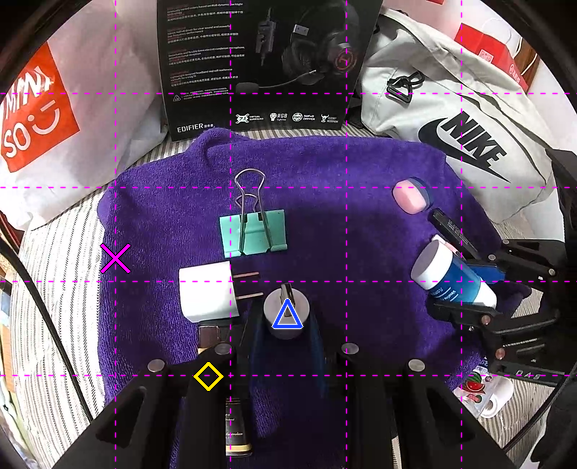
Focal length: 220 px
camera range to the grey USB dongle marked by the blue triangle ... 10.4 centimeters
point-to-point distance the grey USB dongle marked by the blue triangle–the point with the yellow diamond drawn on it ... 5.1 centimeters
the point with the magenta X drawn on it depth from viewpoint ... 10.2 centimeters
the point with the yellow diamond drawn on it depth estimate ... 6.2 centimeters
